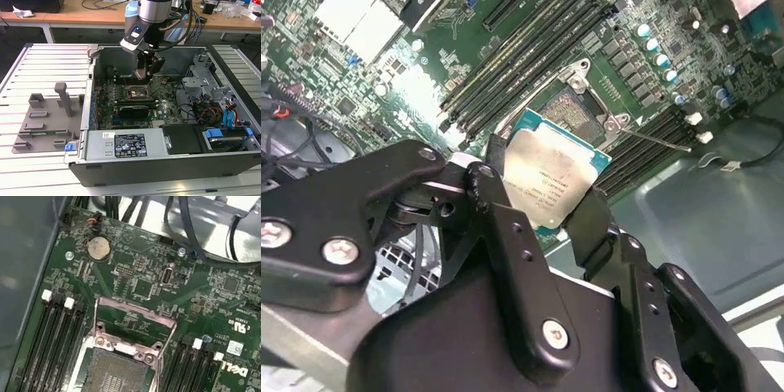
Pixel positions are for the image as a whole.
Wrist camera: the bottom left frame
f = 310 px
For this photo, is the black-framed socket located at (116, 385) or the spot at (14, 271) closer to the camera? spot at (14, 271)
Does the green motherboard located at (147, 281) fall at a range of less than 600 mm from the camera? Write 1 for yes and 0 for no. 1
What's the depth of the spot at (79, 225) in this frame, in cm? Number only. 27.2
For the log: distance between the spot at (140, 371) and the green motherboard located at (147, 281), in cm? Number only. 8.2
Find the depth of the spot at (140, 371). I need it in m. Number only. 0.272
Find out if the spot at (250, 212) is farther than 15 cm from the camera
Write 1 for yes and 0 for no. 1
